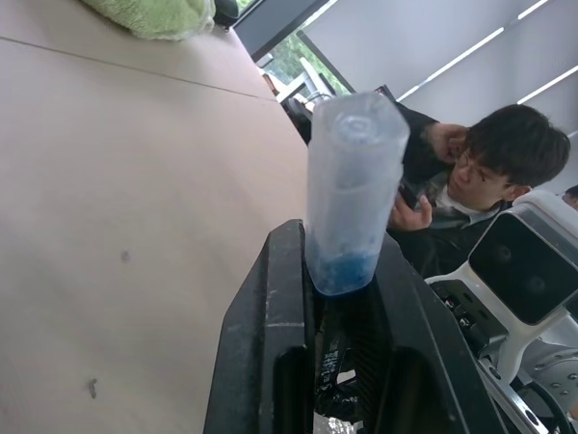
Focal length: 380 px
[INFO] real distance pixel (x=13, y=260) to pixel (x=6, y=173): 0.05 m
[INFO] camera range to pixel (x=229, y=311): 0.06 m
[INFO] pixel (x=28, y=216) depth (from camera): 0.19 m
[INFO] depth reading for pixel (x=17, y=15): 0.27 m
